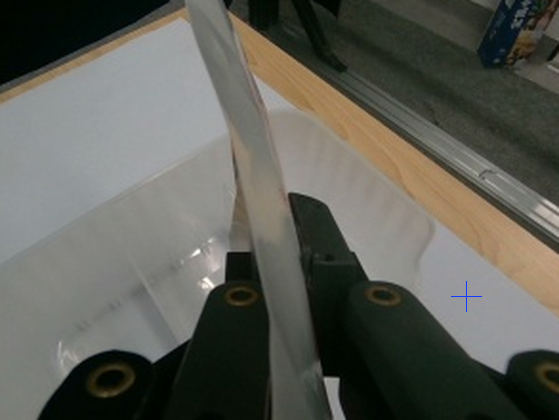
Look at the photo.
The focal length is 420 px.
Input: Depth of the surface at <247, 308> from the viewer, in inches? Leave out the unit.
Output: 2.7
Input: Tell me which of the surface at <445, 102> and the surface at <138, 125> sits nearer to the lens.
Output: surface at <138, 125>
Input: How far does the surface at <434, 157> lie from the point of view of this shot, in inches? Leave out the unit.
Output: 48.0
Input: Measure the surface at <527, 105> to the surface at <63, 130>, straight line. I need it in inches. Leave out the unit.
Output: 54.2
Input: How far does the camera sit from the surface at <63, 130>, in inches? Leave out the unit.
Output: 15.0
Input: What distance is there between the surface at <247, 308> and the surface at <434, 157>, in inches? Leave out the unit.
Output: 49.0
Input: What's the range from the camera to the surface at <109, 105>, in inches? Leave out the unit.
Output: 15.7
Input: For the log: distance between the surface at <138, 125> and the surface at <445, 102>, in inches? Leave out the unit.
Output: 46.1
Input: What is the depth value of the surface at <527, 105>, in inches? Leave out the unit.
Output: 52.2
